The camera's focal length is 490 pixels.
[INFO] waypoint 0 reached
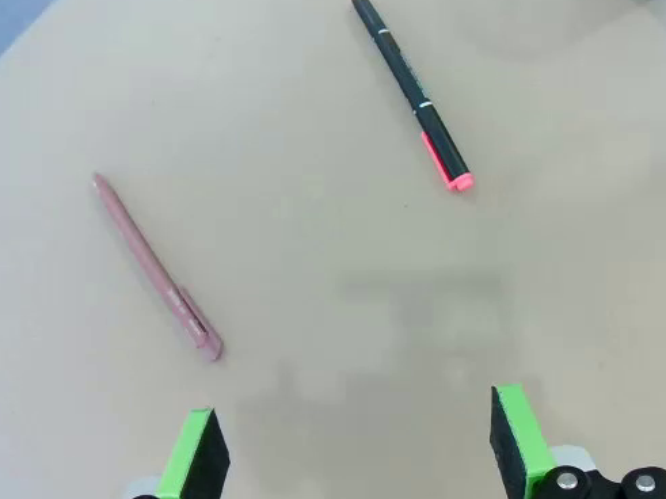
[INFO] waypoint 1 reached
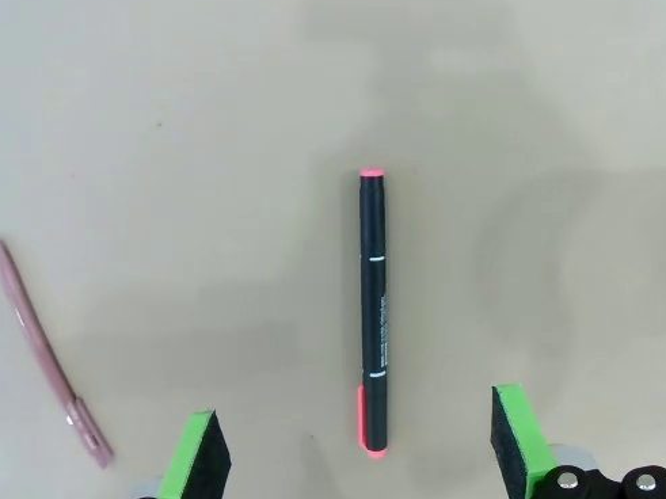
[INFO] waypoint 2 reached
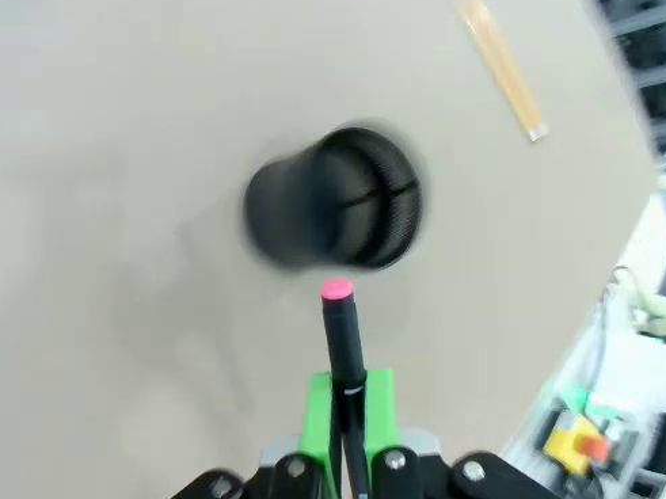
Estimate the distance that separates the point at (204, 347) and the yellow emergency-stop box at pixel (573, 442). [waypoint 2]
60.7 cm.
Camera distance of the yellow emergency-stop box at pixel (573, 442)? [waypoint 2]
65.5 cm.
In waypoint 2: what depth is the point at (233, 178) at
33.9 cm.
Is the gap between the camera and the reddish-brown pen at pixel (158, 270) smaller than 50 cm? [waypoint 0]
Yes.
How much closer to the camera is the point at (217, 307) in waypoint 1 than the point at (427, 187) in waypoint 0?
3.7 cm.
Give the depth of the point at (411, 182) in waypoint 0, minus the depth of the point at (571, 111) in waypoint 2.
-27.2 cm.
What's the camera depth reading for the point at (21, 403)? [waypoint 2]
26.5 cm.
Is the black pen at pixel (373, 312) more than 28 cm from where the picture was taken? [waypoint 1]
No.
